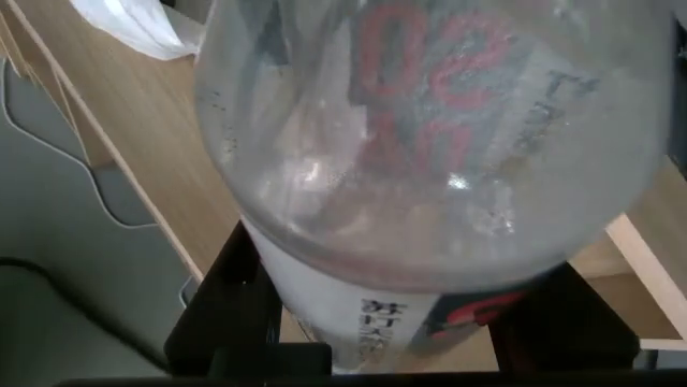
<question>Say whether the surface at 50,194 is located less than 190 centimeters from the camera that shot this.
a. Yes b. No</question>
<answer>a</answer>
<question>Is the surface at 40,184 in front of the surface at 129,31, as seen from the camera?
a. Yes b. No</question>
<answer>b</answer>
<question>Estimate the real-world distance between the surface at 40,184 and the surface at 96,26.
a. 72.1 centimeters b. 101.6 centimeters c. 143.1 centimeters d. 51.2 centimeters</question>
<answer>a</answer>
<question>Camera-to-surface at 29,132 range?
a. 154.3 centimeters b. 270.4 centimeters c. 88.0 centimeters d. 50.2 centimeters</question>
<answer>c</answer>
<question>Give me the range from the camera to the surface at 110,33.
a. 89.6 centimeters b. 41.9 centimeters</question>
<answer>b</answer>
